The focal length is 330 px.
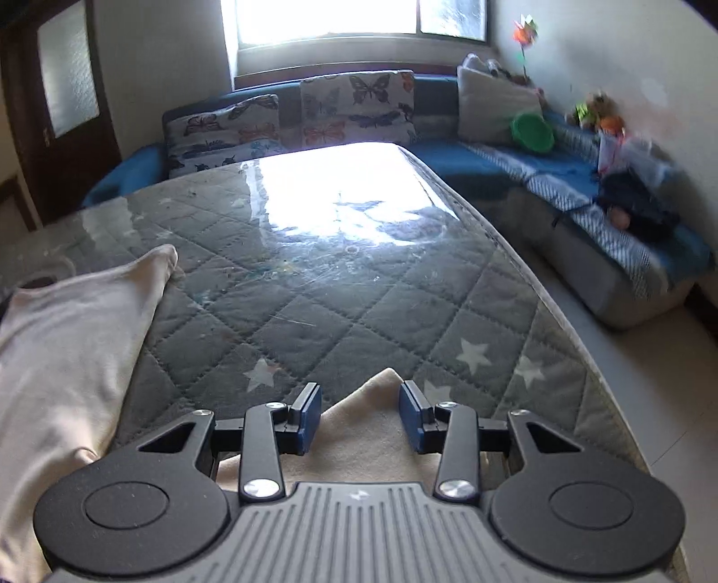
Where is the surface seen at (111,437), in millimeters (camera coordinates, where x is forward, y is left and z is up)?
(145, 145, -75)

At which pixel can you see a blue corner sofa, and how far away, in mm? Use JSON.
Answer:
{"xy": [561, 188], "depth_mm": 1172}

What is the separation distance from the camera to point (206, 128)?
4.569 ft

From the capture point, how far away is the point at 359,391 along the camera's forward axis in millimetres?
167

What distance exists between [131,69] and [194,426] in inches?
87.57

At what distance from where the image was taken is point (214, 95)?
149.5 centimetres

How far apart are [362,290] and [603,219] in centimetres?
123.3

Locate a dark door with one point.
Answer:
(58, 112)

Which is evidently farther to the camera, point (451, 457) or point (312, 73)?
point (312, 73)

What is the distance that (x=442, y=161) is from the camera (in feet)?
4.586

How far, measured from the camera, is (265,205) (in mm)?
343

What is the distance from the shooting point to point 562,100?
5.339 feet

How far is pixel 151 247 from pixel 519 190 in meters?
1.517

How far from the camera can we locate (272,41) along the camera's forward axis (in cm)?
186.2

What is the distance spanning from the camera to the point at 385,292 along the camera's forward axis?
22.8cm

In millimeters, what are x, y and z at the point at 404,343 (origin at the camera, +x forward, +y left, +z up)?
(194, -27, -19)

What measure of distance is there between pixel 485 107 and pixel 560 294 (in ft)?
3.828

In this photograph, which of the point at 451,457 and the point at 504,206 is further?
the point at 504,206

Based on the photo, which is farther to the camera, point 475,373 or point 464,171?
point 464,171

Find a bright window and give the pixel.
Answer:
(359, 18)
